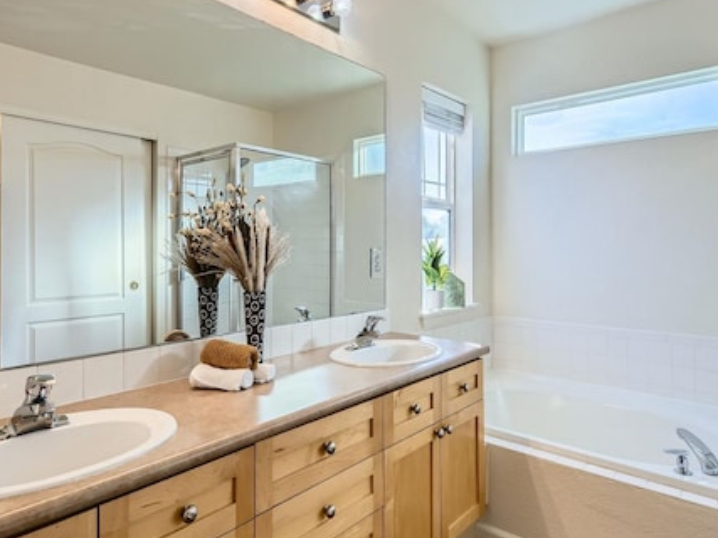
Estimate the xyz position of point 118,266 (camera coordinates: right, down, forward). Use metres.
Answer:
(-0.71, -0.01, 1.57)

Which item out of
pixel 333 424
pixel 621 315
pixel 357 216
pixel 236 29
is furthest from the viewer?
pixel 621 315

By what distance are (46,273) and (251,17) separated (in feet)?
3.61

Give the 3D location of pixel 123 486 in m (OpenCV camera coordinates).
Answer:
(-0.42, 0.39, 0.97)

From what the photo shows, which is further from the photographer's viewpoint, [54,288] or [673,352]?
[673,352]

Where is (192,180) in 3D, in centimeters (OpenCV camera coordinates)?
(-54, -29, 173)

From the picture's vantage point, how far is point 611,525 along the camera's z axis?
6.28 feet

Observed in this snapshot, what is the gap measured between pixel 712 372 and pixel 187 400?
249cm

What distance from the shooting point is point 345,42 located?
87.8 inches

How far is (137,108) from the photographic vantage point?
1602mm

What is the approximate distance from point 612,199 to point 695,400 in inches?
44.5

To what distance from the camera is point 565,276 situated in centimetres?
301

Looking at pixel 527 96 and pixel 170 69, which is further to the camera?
pixel 527 96

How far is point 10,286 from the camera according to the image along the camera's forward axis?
1372 mm

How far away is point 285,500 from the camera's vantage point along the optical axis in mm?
1301

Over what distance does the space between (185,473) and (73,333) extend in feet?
2.04

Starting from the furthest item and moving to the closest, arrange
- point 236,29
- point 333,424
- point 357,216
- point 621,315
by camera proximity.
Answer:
1. point 621,315
2. point 357,216
3. point 236,29
4. point 333,424

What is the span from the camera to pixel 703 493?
5.74 ft

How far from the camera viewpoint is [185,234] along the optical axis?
170 cm

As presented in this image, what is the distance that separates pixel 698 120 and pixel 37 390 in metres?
2.98

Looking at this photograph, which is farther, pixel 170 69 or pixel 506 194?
pixel 506 194

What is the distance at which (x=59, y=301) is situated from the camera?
145 centimetres

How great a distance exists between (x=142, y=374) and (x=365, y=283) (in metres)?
1.10
